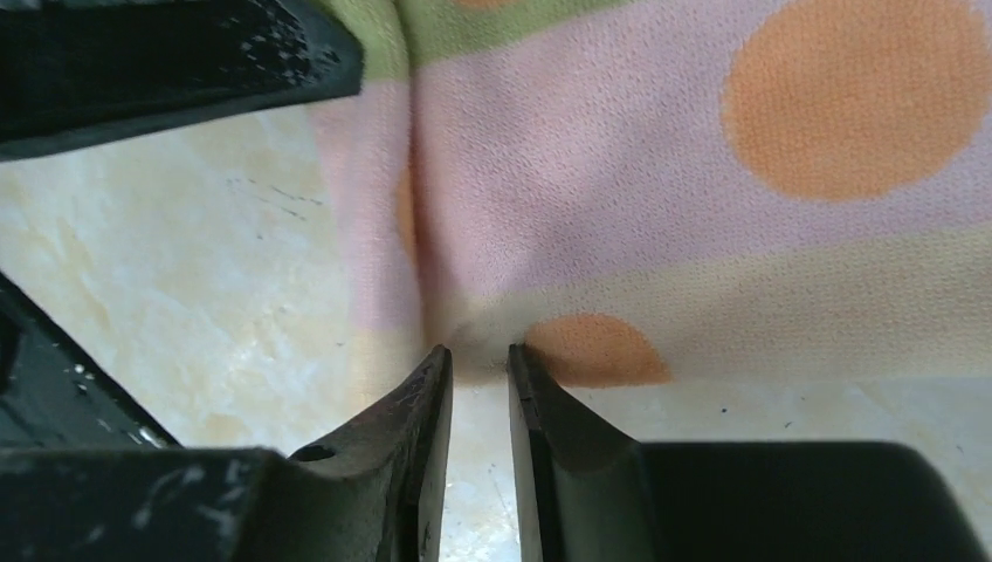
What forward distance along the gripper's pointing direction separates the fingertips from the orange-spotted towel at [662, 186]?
0.7 inches along the approach axis.
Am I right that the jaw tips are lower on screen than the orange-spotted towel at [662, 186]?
Yes.
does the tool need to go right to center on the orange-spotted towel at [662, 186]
Yes.
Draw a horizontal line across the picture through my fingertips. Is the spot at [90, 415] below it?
Yes.
